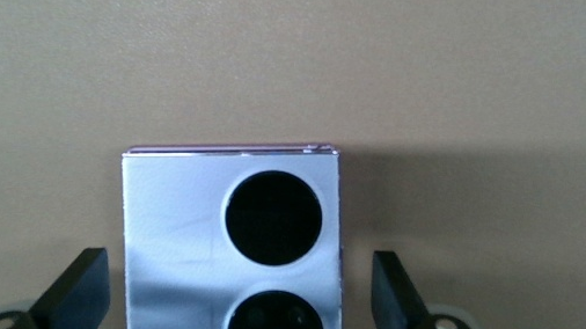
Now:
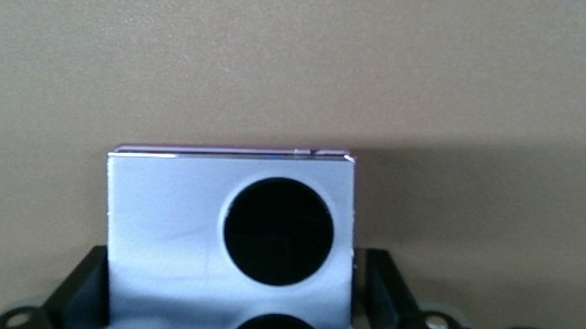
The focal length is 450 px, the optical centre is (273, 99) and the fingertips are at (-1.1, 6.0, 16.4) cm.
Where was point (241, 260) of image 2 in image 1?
[242, 245]
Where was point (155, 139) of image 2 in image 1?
[172, 140]
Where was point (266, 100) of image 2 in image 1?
[271, 104]
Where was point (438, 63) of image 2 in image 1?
[424, 71]
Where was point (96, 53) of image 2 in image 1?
[120, 63]
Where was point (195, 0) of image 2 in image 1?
[208, 15]
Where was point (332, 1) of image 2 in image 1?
[330, 16]
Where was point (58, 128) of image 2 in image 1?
[85, 129]
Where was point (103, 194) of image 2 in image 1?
[119, 190]
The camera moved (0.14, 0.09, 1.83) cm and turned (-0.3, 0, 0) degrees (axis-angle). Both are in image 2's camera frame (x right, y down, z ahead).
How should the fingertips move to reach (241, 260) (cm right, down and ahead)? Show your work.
Match in image 1: (242, 245)
Lens distortion: small
Without the rotation = (242, 245) rotated by (0.3, 0, 0) degrees = (242, 242)
Shift in y = 242 - 260 = -18 px
Pixels from centre = 242 - 99 = 143 px
Depth = (focal length * move down - pixels from centre * move ahead) / shift = (450 * 0.09 - 143 * 1.83) / (-18) = (40.5 - 261.69) / (-18) = -221.19 / (-18) = 12.3 cm
Right of the camera = (x - centre x) * depth / focal length = (241 - 273) * 12.3 / 450 = -0.9 cm
Down from the camera = (y - centre y) * depth / focal length = (260 - 99) * 12.3 / 450 = 4.4 cm
From the fingertips = (right, down, depth) - fingertips = (-0.9, 4.4, 12.3) - (-1.1, 6.0, 16.4) = (0.2, -1.6, -4.1) cm
Between the fingers? no
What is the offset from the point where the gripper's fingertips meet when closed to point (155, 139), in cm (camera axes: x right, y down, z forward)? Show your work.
Match in image 1: (172, 140)
Lens distortion: small
Without the rotation = (172, 140) rotated by (0.3, 0, 0) degrees = (172, 138)
Shift in x = 172 - 155 = 17 px
Pixels from centre = 172 - 273 = -101 px
Depth = (focal length * move right - pixels from centre * move ahead) / shift = (450 * 0.14 - (-101) * 1.83) / 17 = (63 - (-184.83)) / 17 = 247.83 / 17 = 14.6 cm
Right of the camera = (x - centre x) * depth / focal length = (155 - 273) * 14.6 / 450 = -3.8 cm
Down from the camera = (y - centre y) * depth / focal length = (139 - 99) * 14.6 / 450 = 1.3 cm
From the fingertips = (right, down, depth) - fingertips = (-3.8, 1.3, 14.6) - (-1.1, 6.0, 16.4) = (-2.7, -4.7, -1.8) cm
Between the fingers? no
